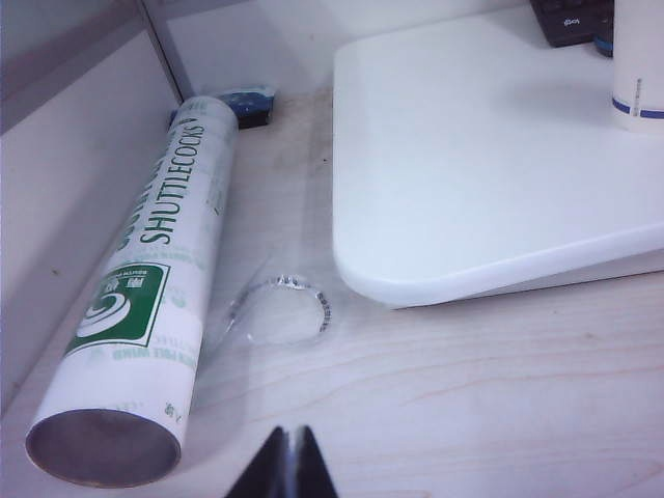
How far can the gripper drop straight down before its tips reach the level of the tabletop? 13.2 centimeters
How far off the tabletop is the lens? 21.7 centimeters
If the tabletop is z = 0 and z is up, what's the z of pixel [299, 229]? 0.0 centimeters
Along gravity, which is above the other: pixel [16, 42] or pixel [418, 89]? pixel [16, 42]
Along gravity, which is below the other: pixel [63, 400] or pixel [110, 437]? pixel [110, 437]
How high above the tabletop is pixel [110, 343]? 6.7 centimeters
